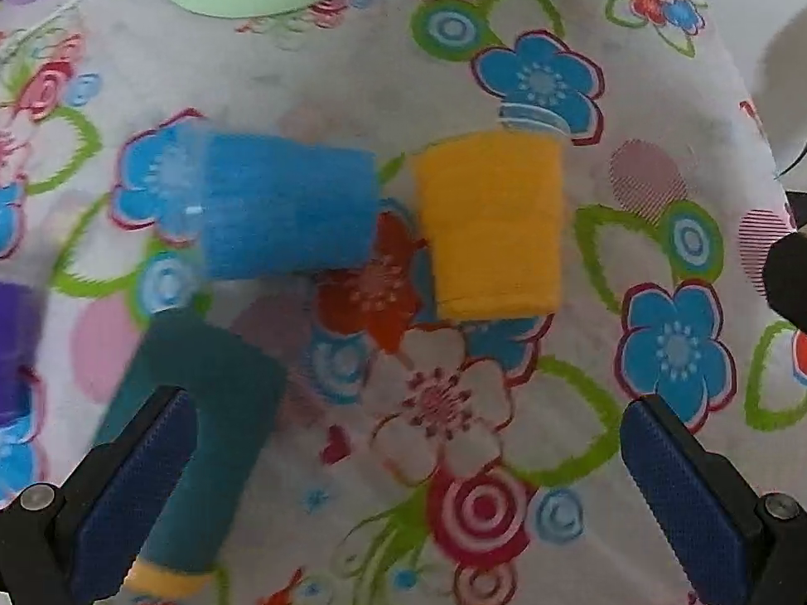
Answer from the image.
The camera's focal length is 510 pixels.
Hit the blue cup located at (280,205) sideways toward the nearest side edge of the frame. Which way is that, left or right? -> left
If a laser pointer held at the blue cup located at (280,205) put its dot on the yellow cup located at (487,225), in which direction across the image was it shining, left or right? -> right
